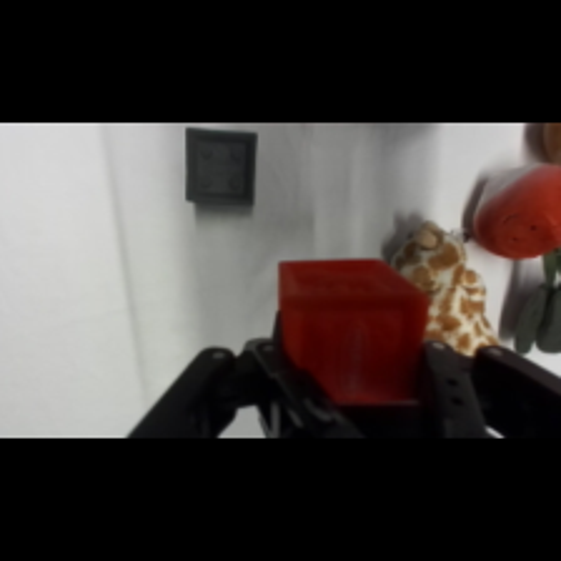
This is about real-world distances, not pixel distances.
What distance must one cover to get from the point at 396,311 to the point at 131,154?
0.927 feet

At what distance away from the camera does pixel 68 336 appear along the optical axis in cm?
31.8

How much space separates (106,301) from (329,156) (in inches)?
10.55

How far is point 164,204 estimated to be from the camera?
294 mm

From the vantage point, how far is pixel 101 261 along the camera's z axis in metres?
0.30

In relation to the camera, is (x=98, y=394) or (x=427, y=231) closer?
(x=427, y=231)

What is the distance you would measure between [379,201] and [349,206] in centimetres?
3.1

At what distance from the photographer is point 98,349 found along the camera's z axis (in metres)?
0.32

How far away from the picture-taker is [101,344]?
32.3cm

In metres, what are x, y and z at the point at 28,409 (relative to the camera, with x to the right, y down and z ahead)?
(-0.279, 0.139, 0.334)

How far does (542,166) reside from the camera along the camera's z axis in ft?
0.84

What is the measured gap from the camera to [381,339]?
0.371ft

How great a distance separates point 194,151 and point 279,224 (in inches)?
4.07

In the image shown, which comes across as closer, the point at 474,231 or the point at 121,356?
the point at 474,231

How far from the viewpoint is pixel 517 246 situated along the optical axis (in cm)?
26.5

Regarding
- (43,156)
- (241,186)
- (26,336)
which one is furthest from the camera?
(26,336)

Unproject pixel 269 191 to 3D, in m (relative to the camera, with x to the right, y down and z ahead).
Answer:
(-0.012, -0.091, 0.296)

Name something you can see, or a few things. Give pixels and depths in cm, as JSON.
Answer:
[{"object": "red cube", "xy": [349, 329], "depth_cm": 11.2}, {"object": "giraffe toy", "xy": [447, 291], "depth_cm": 27.7}, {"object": "red ball", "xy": [529, 211], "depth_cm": 24.8}, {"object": "small dark grey cube", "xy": [221, 166], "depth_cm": 24.3}]
